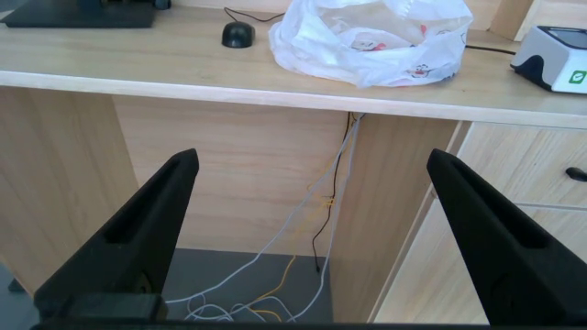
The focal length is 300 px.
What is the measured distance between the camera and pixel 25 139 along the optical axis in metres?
0.618

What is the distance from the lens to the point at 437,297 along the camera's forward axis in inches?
24.31

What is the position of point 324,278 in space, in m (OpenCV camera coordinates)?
(0.130, 0.433, 1.202)

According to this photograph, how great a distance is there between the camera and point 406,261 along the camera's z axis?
0.554 meters

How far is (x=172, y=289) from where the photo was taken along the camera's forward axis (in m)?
1.158

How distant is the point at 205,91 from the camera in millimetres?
372

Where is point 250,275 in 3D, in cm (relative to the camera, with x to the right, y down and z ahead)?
(-16.5, 42.2, 120.2)

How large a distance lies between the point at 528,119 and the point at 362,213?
1.590ft

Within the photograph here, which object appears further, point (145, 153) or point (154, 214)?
point (145, 153)

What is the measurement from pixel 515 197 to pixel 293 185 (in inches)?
26.89

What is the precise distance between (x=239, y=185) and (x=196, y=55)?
654mm

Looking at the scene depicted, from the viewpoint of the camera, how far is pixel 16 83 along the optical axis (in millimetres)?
376

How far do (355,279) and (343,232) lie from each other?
0.196 m

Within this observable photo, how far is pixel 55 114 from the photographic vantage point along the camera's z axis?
68.6 centimetres

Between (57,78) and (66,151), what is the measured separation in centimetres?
44.8

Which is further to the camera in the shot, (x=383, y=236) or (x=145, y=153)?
(x=145, y=153)

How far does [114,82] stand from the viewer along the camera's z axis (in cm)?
36.9

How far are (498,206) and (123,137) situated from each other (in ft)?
3.512

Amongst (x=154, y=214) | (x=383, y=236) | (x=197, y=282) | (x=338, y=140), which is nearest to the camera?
(x=154, y=214)

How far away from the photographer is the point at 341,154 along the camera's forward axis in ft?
3.107

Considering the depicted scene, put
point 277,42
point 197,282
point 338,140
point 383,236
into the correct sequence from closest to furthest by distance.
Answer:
1. point 277,42
2. point 383,236
3. point 338,140
4. point 197,282

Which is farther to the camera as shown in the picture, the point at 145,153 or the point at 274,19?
the point at 145,153

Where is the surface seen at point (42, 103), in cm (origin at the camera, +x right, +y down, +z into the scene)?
(-54.6, -14.8, 65.0)
